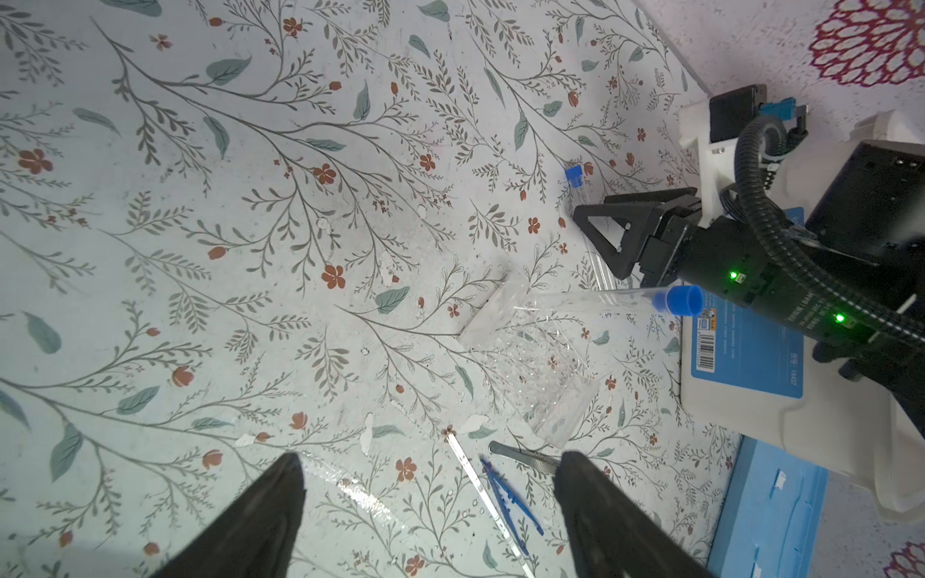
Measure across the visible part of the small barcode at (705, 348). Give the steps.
Actual size: about 4.6 cm
Edges: (705, 370), (706, 331)
Size in pixels = sqrt((706 - 705)^2 + (370 - 331)^2) = 39 px
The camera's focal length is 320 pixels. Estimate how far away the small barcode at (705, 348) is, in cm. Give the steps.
Distance from the camera = focal length * actual size / size in pixels = 320 * 4.6 / 39 = 37.7 cm
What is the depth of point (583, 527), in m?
0.08
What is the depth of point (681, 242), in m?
0.26
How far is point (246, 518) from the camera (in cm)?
6.8
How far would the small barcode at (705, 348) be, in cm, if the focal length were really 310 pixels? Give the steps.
Distance from the camera = focal length * actual size / size in pixels = 310 * 4.6 / 39 = 36.6 cm
